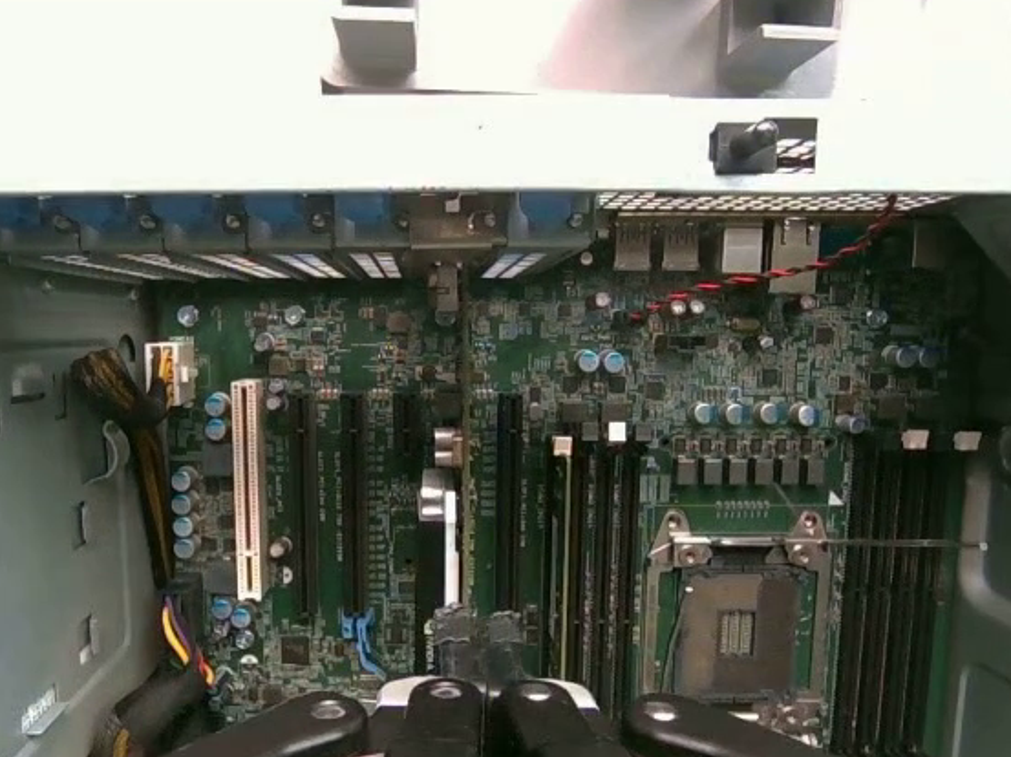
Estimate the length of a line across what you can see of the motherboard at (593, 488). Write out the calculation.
Actual size ≈ 31.7 cm
Edge pixels: (172, 479), (958, 496)
Apparent size = √((958 − 172)² + (496 − 479)²) = 786 px
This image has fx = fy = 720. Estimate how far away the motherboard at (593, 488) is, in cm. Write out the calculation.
Distance from the camera = focal length × actual size / apparent size = 720 × 31.7 / 786 = 29.0 cm
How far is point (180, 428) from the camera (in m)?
0.29
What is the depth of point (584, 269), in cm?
27.9
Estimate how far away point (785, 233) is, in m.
0.25
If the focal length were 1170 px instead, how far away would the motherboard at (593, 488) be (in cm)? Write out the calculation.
Distance from the camera = focal length × actual size / apparent size = 1170 × 31.7 / 786 = 47.2 cm
